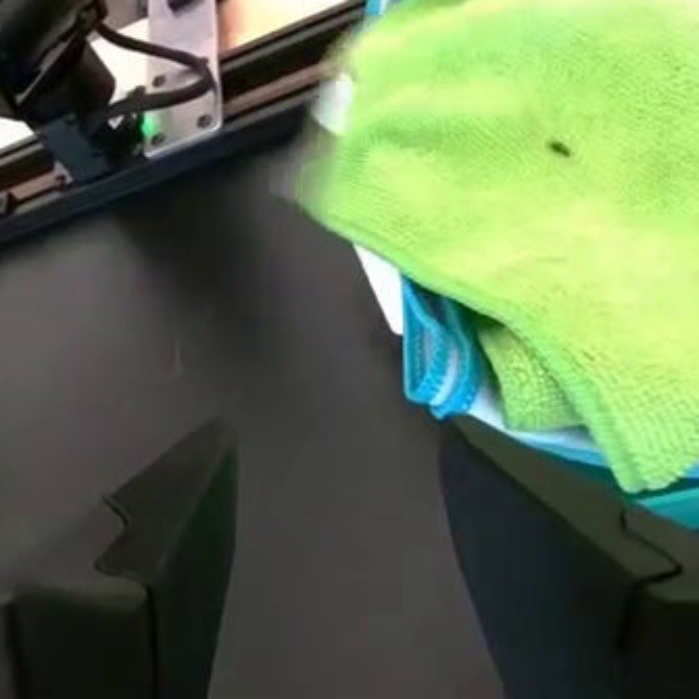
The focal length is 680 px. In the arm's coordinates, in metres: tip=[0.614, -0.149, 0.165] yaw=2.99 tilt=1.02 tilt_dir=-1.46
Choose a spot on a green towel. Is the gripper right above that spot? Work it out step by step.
Green towel: at (647, 197)
Spot straight below the gripper: (481, 628)
Offset right in the image ≈ 0.078 m
Offset up in the image ≈ 0.103 m
Image right, in the arm's axes = (cos(yaw), sin(yaw)) = (cos(2.99), sin(2.99)) = (-0.989, 0.151)
Image up, in the arm's axes = (-sin(yaw), cos(yaw)) = (-0.151, -0.989)
Move = offset right × image right + offset up × image up = 0.078 × (-0.989, 0.151) + 0.103 × (-0.151, -0.989) = (-0.093, -0.090) m
New position = tip + move = (0.614, -0.149) + (-0.093, -0.090) = (0.521, -0.239) m
Distance to move = √((-0.093)² + (-0.090)²) = 0.129 m
Lined up (within 0.02 m)? 0.129 ≥ 0.02, so no
